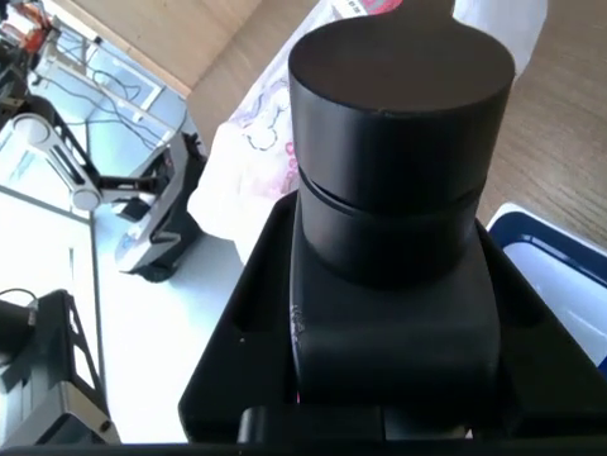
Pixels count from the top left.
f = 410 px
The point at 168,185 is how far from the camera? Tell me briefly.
Roughly 6.2 ft from the viewpoint.
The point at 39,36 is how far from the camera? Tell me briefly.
Roughly 8.1 ft from the viewpoint.
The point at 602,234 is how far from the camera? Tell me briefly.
Roughly 0.8 ft from the viewpoint.
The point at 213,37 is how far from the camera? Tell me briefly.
Roughly 2.3 ft from the viewpoint.
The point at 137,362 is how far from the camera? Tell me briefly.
Roughly 6.5 ft from the viewpoint.
